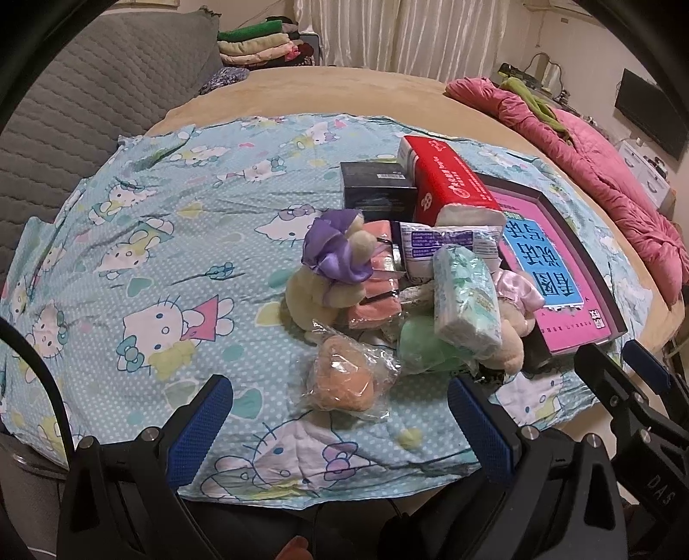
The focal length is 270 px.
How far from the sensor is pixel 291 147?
0.408m

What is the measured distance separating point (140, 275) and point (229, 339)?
0.140 m

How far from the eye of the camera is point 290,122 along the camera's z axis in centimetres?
47.5

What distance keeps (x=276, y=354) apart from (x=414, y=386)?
0.108 metres

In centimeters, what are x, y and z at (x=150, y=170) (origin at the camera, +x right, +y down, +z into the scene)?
(-35.3, -24.1, 35.0)

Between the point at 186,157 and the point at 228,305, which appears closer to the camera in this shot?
the point at 228,305

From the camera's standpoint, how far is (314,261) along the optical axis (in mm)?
177

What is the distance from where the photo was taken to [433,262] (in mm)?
186

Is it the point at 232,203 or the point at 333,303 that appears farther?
the point at 232,203

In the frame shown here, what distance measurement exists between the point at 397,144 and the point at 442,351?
448 millimetres

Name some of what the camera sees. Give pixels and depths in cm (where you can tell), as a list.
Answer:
- Hello Kitty cloth (151, 241): 26.1 cm
- red tissue pack (448, 181): 21.6 cm
- clear bag (345, 379)
- purple bow (332, 267): 17.0 cm
- black box (379, 190): 24.0 cm
- green tissue pack (465, 297): 14.6 cm

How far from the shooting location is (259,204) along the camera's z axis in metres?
0.306

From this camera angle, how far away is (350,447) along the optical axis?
6.48 inches

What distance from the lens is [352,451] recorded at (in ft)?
0.539

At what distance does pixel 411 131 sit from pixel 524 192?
282 mm

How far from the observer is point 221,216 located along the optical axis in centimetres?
29.1

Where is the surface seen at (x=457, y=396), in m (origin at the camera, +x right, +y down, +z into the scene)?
(0.048, 0.040, 0.098)
